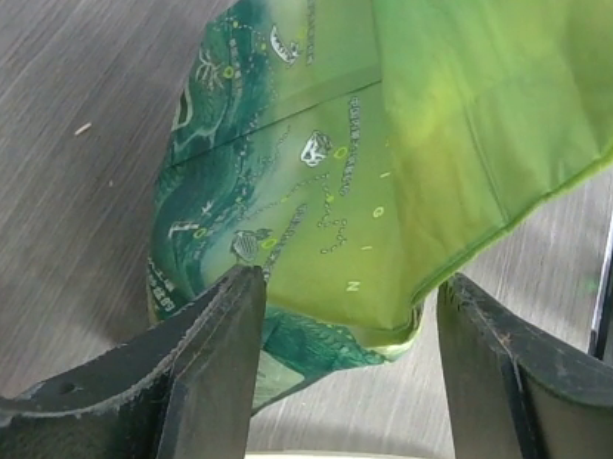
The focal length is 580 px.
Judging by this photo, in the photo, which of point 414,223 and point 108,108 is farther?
point 108,108

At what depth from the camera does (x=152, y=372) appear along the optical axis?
8.1cm

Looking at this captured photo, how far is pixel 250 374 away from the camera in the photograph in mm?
130

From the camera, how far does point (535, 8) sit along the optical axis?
0.396 feet

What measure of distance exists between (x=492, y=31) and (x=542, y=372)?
0.275 feet

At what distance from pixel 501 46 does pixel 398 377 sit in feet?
1.06

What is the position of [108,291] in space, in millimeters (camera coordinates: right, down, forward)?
(-105, 33, 322)

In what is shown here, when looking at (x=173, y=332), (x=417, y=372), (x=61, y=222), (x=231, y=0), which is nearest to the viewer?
(x=173, y=332)

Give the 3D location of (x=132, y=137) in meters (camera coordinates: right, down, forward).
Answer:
(-0.099, -0.053, 0.341)

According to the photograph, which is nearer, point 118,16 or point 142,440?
point 142,440

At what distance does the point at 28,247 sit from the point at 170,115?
0.11 meters

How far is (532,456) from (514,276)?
44.9cm

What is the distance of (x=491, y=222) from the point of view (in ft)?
0.40

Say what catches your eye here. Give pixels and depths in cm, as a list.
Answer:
- bag (449, 104): 13.2 cm

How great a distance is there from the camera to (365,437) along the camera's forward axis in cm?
39.1

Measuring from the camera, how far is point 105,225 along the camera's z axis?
1.071 ft

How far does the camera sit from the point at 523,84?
120mm

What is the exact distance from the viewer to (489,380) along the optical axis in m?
0.09
